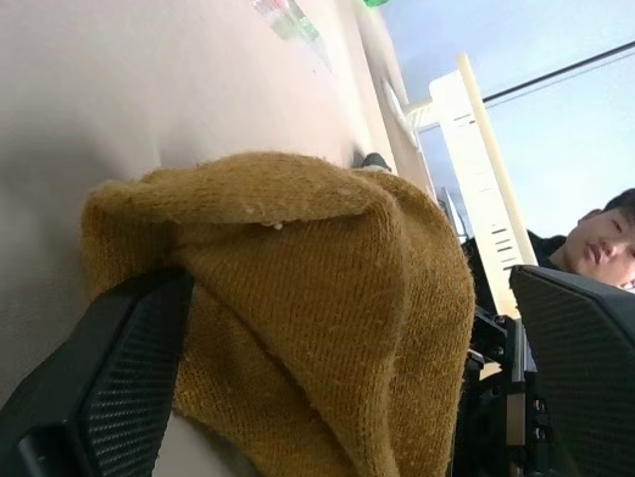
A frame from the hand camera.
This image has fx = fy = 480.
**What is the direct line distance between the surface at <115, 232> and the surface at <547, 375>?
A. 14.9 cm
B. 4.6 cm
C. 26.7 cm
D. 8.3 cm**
D

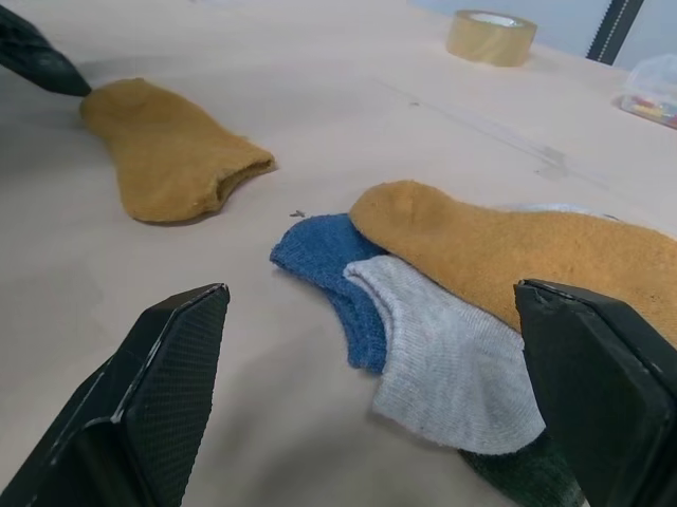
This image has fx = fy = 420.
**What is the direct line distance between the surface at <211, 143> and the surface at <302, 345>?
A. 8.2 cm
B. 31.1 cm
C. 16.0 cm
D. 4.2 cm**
C

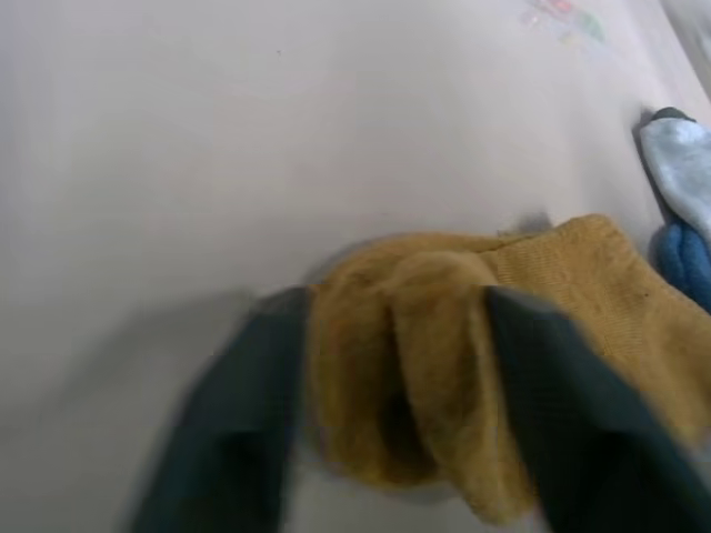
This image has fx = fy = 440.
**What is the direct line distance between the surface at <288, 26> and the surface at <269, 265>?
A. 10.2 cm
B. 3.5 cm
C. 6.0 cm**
A

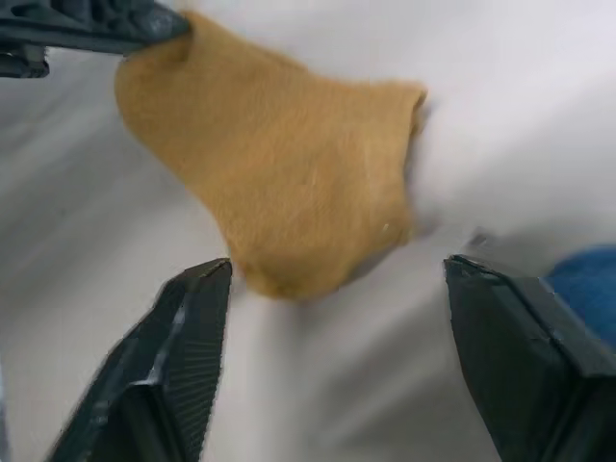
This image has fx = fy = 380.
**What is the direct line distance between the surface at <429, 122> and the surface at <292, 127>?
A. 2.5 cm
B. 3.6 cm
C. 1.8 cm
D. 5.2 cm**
D

